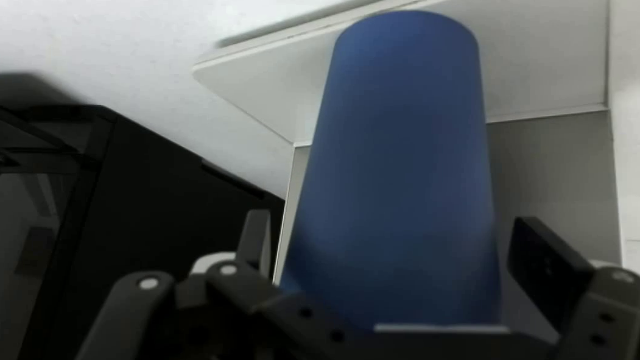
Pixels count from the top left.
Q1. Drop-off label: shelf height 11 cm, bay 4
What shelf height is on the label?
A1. The label gives a shelf height of 11 cm.

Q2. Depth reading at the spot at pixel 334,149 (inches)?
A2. 6 inches

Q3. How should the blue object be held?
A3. Grip it gently but securely from both sides so it doesn't slip or get squashed.

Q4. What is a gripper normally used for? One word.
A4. Grasping

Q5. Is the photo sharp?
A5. No, it looks rather soft and slightly blurry.

